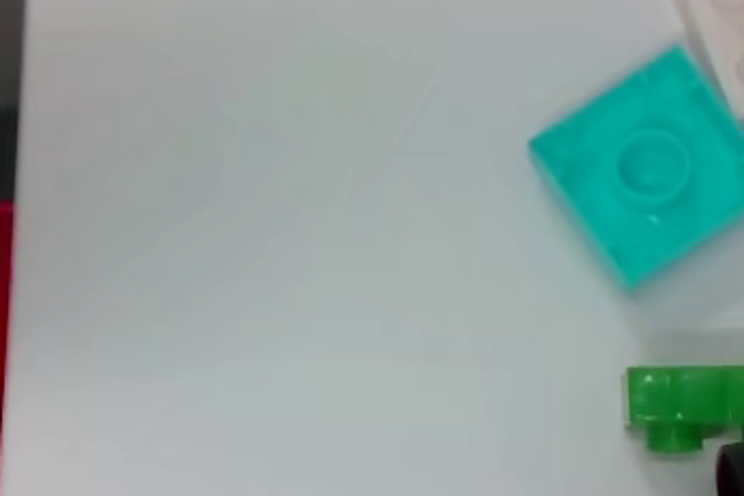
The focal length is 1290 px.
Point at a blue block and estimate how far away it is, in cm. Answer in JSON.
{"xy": [651, 163], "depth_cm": 23.2}
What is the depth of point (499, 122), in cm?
24.6
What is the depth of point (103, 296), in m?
0.252
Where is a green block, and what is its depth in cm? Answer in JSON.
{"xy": [680, 407], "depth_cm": 21.6}
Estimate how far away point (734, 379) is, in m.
0.216
